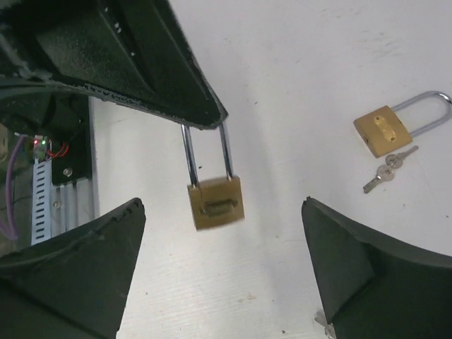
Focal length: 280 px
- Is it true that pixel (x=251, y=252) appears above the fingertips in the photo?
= no
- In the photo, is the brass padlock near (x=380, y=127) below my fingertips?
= no
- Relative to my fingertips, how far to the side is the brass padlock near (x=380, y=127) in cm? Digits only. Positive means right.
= 19.4
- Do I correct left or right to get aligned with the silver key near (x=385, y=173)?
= right
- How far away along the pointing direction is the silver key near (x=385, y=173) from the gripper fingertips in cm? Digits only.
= 13.4
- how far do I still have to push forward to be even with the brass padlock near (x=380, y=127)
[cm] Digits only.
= 18.0
